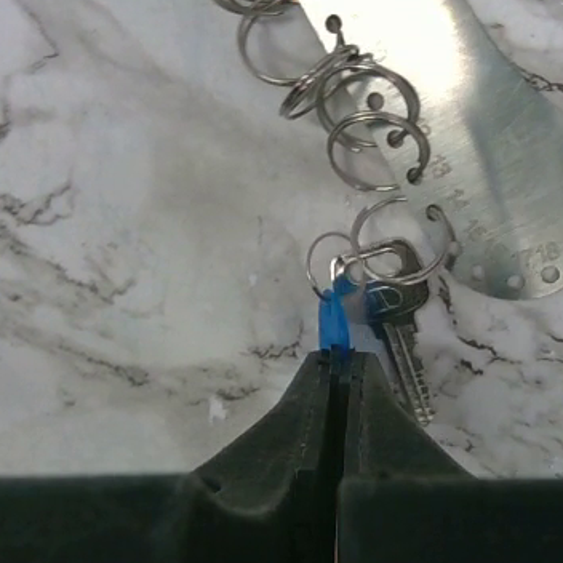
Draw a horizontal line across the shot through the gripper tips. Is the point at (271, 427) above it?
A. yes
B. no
B. no
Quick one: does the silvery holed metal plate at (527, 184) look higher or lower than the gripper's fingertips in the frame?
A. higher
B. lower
A. higher
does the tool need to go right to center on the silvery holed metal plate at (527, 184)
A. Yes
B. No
A. Yes
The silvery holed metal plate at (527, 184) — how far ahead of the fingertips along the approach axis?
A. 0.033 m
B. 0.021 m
A. 0.033 m
